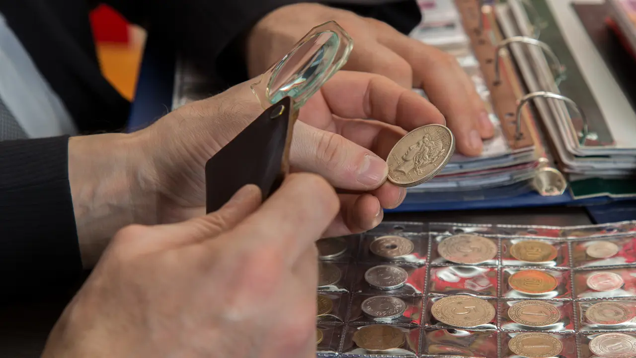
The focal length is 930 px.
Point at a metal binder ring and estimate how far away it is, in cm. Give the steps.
Pixel: (534, 43)
Edges: (496, 49), (560, 61)
Apparent size = √((560 - 496)² + (61 - 49)²) = 65 px
True size ≈ 4.2 cm
Depth = focal length · true size / apparent size = 930 · 4.2 / 65 = 60.1 cm
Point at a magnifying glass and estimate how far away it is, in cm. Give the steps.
Pixel: (278, 117)
Edges: (209, 212), (337, 25)
Apparent size = √((337 - 209)² + (212 - 25)²) = 227 px
True size ≈ 10.1 cm
Depth = focal length · true size / apparent size = 930 · 10.1 / 227 = 41.4 cm
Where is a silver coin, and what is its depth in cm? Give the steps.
Pixel: (386, 277)
Edges: (364, 276), (408, 278)
Apparent size = √((408 - 364)² + (278 - 276)²) = 44 px
True size ≈ 2.2 cm
Depth = focal length · true size / apparent size = 930 · 2.2 / 44 = 46.5 cm
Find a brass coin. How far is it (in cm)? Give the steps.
Pixel: (420, 155)
Edges: (389, 180), (450, 131)
Apparent size = √((450 - 389)² + (180 - 131)²) = 78 px
True size ≈ 4.0 cm
Depth = focal length · true size / apparent size = 930 · 4.0 / 78 = 47.7 cm
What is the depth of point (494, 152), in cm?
53.5
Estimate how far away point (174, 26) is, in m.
0.663
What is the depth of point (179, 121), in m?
0.474
